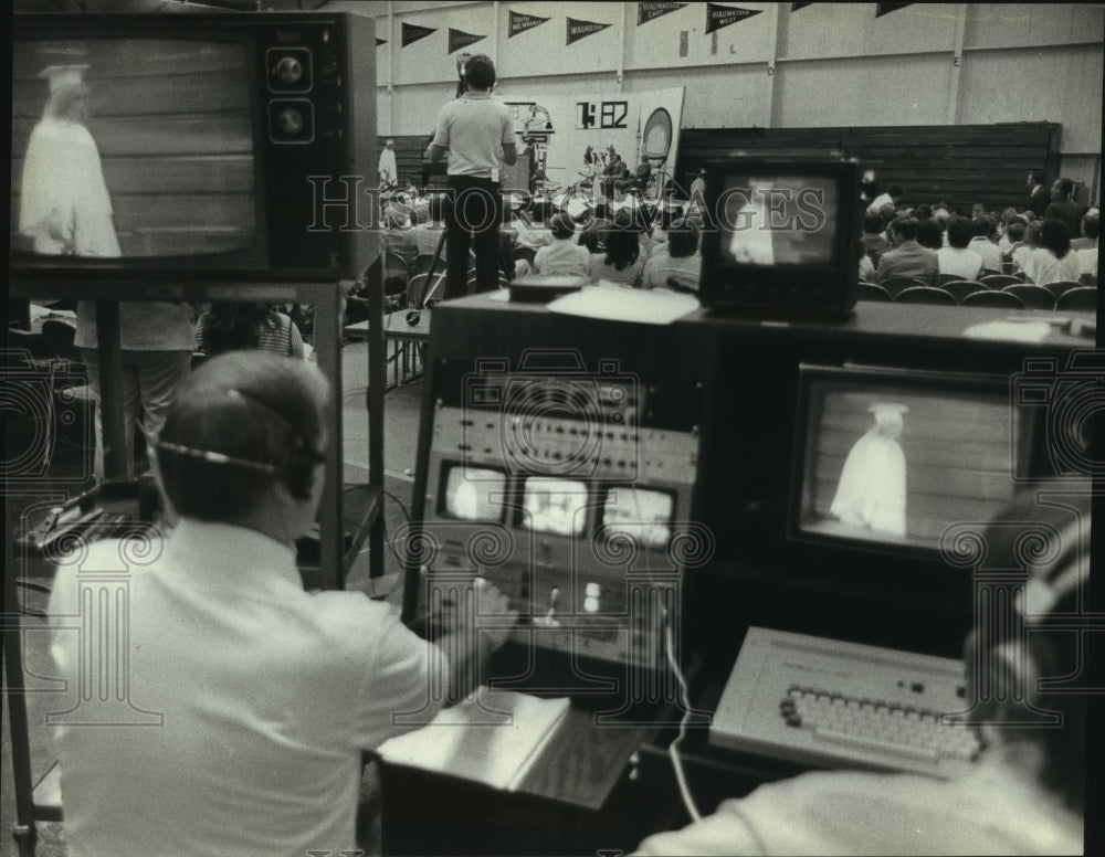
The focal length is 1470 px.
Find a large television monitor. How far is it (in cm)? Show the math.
Position in the image: (192, 145)
Edges: (13, 148), (375, 145)
Size in pixels = √((375 - 13)² + (148 - 145)²) = 362 px
True size ≈ 53.2 cm
Distance = focal length × true size / size in pixels = 1470 × 53.2 / 362 = 216.0 cm
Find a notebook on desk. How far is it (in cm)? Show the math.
Position in the image: (483, 737)
Edges: (383, 759), (562, 721)
Size in pixels = √((562 - 383)² + (759 - 721)²) = 183 px
True size ≈ 28.2 cm
Distance = focal length × true size / size in pixels = 1470 × 28.2 / 183 = 226.5 cm
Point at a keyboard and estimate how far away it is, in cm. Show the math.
Position in the image: (844, 707)
Edges: (725, 689), (975, 731)
Size in pixels = √((975 - 725)² + (731 - 689)²) = 254 px
True size ≈ 36.9 cm
Distance = focal length × true size / size in pixels = 1470 × 36.9 / 254 = 213.6 cm
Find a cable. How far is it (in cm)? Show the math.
Position in the image: (682, 727)
Edges: (666, 612), (691, 820)
Size in pixels = √((691 - 666)² + (820 - 612)²) = 209 px
True size ≈ 31.9 cm
Distance = focal length × true size / size in pixels = 1470 × 31.9 / 209 = 224.4 cm
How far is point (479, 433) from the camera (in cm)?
225.1
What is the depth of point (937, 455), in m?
2.11
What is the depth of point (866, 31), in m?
2.11
